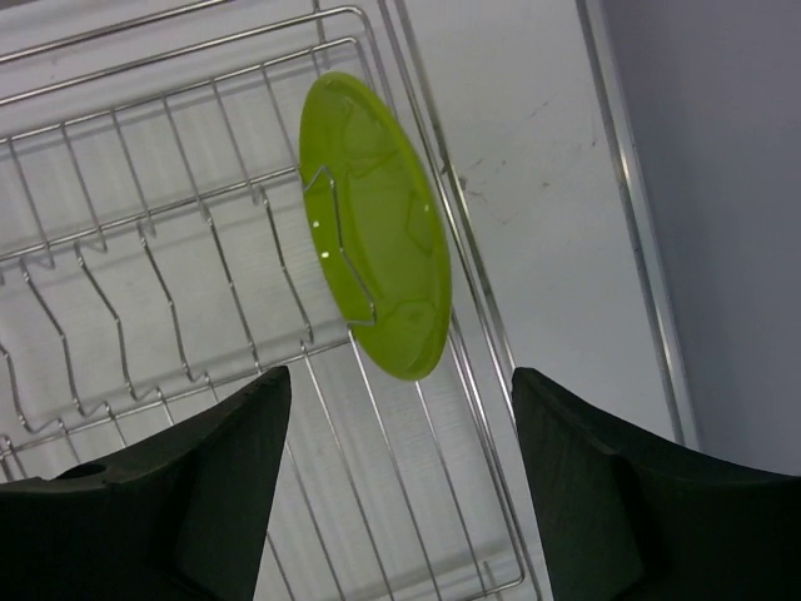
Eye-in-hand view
(1) how much further forward from the jaw tips to the rack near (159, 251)
Give it in millimetres.
Solution: Approx. 149 mm.
(2) so is the rack left of the tool tip or what
Solution: Yep.
